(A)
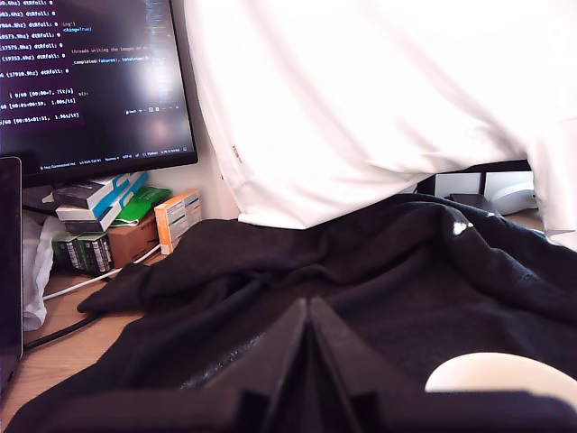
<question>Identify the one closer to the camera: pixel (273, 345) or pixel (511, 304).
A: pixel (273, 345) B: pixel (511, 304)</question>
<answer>A</answer>
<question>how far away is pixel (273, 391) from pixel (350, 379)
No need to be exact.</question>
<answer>16 millimeters.</answer>
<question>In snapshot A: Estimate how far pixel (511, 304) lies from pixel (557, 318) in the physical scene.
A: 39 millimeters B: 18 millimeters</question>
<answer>A</answer>
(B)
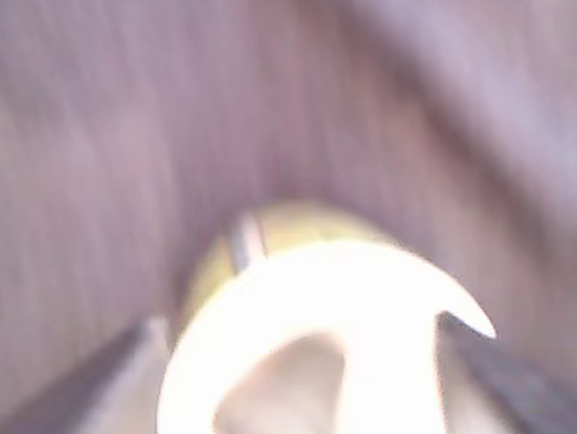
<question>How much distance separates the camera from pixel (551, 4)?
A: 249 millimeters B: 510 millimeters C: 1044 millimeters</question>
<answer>A</answer>
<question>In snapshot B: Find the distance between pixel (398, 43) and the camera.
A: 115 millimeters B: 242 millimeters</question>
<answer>B</answer>
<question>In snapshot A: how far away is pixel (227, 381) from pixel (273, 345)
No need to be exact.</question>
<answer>18 millimeters.</answer>
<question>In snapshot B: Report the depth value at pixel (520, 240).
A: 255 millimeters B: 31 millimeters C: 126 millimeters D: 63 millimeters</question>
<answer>A</answer>
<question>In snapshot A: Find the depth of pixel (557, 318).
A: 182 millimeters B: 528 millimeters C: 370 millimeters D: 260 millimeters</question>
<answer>C</answer>
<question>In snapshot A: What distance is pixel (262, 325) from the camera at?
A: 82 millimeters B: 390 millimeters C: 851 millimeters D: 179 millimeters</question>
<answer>B</answer>
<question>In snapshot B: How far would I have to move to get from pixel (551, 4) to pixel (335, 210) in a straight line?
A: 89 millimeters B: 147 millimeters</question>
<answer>A</answer>
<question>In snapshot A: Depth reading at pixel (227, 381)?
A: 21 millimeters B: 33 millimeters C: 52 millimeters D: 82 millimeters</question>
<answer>D</answer>
